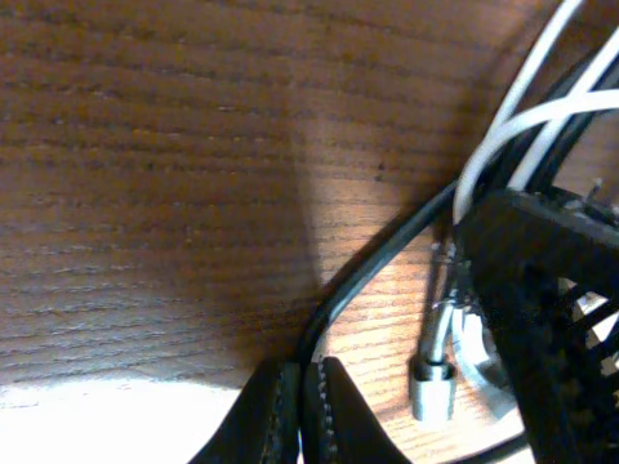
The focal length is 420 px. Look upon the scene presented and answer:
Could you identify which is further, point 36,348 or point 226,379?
point 226,379

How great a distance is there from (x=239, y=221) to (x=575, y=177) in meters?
0.093

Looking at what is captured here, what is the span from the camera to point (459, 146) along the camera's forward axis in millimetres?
90

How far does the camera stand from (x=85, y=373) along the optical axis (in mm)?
74

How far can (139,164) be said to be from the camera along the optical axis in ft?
0.203

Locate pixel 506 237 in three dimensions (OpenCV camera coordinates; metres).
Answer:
(0.036, 0.001, 0.077)

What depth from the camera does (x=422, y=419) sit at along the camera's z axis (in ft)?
0.432

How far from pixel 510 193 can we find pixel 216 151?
5.4 centimetres

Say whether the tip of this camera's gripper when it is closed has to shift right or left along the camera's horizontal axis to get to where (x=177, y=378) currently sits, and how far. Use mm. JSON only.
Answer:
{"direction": "left", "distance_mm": 23}

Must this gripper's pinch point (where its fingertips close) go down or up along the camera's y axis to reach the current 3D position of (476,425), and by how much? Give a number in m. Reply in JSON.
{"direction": "down", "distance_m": 0.038}

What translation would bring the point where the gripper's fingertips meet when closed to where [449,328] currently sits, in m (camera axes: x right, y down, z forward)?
(0.041, -0.008, 0.020)

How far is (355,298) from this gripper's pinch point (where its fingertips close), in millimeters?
23

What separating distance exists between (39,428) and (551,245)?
3.78 inches

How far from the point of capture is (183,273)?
74 millimetres

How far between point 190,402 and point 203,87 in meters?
0.065

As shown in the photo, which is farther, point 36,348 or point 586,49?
point 586,49

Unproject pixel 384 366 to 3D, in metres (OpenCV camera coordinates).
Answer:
(0.020, 0.037, 0.114)

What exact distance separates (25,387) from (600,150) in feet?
0.464

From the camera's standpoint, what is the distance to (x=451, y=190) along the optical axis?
9.2cm

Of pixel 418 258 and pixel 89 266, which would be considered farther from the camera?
pixel 418 258

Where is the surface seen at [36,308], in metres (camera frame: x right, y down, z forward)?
(-0.043, 0.012, 0.065)

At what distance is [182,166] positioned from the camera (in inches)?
2.56

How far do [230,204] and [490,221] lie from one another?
0.048 m

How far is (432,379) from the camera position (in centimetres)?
12.0

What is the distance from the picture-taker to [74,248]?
0.063 m
